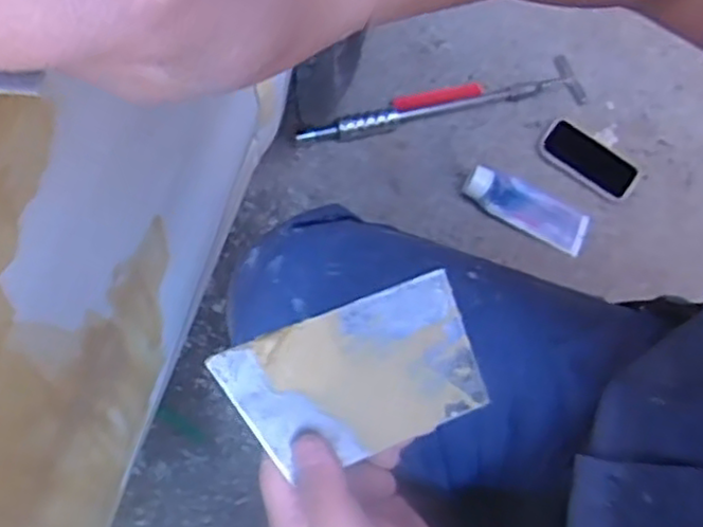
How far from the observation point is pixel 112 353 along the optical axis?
54.1cm

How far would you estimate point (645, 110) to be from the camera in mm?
1236

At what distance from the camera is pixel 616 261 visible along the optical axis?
1105 mm

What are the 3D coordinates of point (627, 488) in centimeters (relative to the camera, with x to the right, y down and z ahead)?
(14.3, 11.7, 39.0)

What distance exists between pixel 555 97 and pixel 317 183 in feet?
1.414

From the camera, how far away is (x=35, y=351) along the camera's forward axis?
38.1 cm

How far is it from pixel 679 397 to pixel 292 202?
0.769 meters

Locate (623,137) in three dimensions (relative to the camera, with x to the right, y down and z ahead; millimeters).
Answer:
(443, -207, 1223)

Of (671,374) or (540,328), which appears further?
(540,328)

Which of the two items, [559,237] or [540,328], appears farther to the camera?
[559,237]

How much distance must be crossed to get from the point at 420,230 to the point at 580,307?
51.9 cm

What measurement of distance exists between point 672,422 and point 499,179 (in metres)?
0.775

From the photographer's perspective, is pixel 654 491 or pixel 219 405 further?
pixel 219 405

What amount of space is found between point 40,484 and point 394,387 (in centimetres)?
23.3

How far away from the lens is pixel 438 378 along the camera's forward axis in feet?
1.263

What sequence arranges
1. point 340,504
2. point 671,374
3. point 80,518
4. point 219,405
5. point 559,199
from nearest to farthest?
1. point 340,504
2. point 671,374
3. point 80,518
4. point 219,405
5. point 559,199

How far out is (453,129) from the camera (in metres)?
1.207

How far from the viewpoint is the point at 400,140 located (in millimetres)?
1163

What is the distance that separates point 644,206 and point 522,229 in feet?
0.717

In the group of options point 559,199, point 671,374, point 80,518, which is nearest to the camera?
point 671,374

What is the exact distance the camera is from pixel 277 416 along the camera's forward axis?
1.182 feet

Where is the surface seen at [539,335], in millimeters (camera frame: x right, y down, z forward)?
(137, 53, 543)

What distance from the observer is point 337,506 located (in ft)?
1.106
